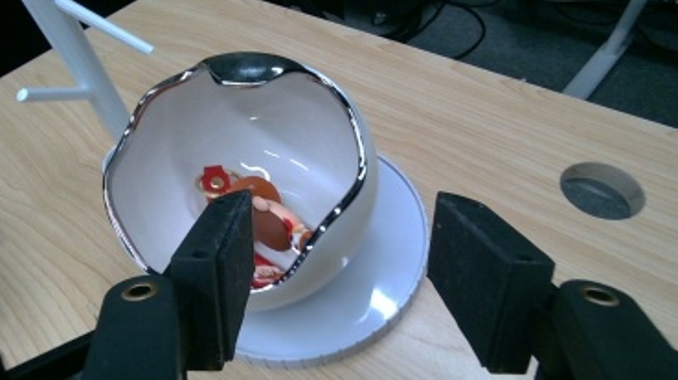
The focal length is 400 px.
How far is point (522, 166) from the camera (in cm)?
28.3
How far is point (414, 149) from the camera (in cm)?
30.4
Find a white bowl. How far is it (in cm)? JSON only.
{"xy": [252, 114], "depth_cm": 24.6}
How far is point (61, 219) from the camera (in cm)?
30.1
